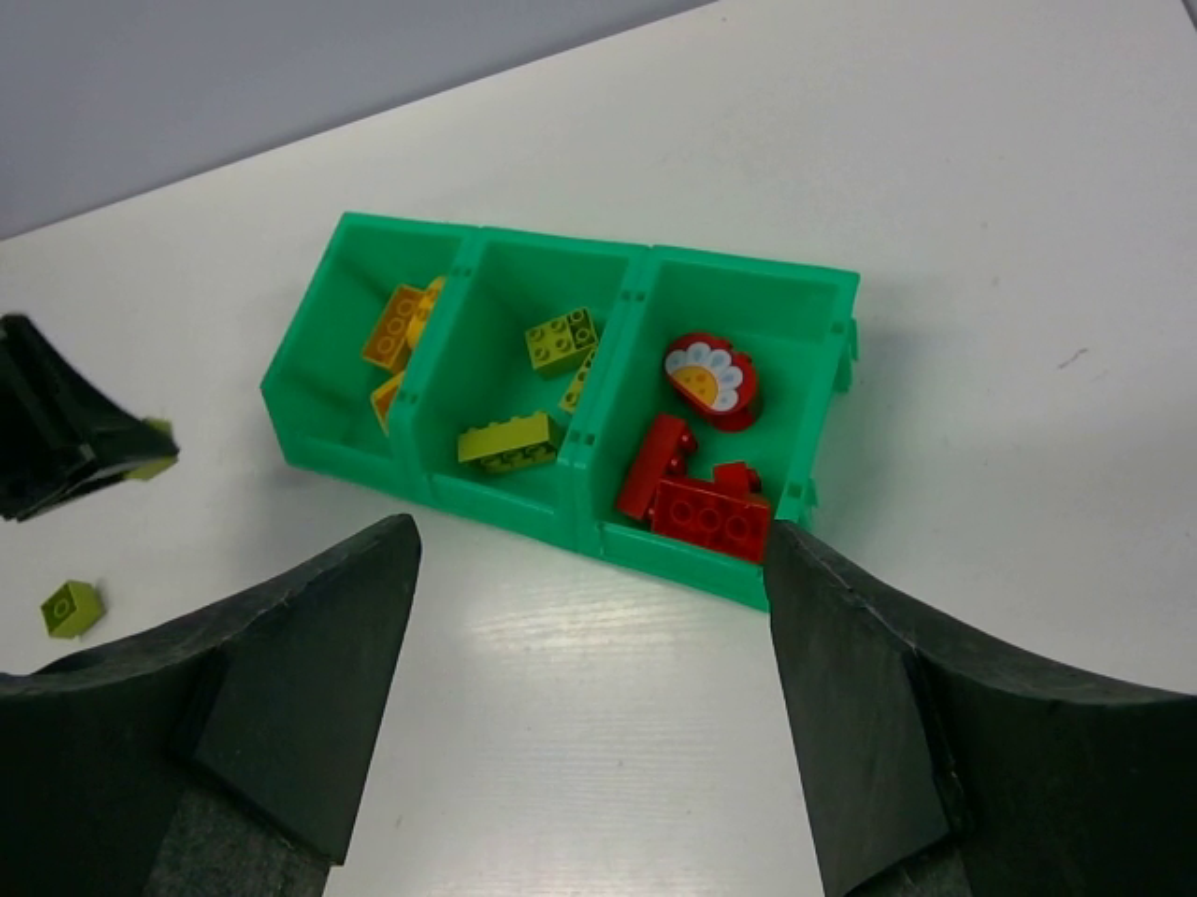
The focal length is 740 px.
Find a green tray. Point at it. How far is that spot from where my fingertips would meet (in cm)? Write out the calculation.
Where the fingertips would meet: at (588, 536), depth ≈ 14.9 cm
Green tray: at (782, 313), depth ≈ 42.1 cm
Ahead = object depth - fingertip depth = 42.1 - 14.9 = 27.2 cm
Right of the fingertips ≈ 10.1 cm
Down from the fingertips ≈ -9.4 cm
Total distance = √(ahead² + right² + down²) = √(27.2² + 10.1² + (-9.4)²) = 30.5 cm
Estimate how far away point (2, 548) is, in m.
0.634
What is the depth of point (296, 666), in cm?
9.3
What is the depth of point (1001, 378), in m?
0.415
